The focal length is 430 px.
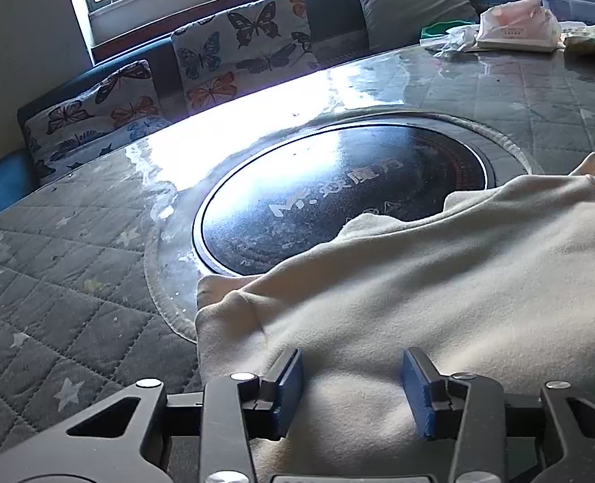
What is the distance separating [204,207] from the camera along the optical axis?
359 millimetres

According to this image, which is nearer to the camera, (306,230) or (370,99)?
(306,230)

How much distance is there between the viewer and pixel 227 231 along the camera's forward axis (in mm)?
320

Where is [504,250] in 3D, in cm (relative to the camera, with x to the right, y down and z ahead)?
(9.8, 0.4, 18.8)

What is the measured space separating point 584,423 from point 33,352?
0.319 metres

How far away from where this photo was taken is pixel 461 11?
1.752 metres

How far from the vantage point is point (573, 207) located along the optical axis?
0.201 m

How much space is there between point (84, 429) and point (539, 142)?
35.8cm

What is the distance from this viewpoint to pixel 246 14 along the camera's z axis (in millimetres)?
1636

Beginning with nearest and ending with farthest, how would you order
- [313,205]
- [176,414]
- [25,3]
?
1. [176,414]
2. [313,205]
3. [25,3]

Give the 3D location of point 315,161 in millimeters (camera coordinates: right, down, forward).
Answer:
(15, -71, 378)

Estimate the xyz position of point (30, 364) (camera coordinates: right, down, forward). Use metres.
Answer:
(-0.192, 0.083, 0.253)

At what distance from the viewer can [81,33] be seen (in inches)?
63.47

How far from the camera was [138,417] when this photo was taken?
0.259ft

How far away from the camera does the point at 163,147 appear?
518 mm

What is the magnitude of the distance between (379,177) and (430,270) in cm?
15.2

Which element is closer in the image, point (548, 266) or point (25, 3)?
point (548, 266)

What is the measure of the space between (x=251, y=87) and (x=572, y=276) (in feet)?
5.636

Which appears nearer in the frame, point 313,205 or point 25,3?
point 313,205

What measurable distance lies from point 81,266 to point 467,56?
55.3 cm

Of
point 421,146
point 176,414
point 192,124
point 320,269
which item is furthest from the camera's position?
point 192,124

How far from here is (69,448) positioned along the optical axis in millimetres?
65

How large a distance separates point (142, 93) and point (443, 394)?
1.796 m
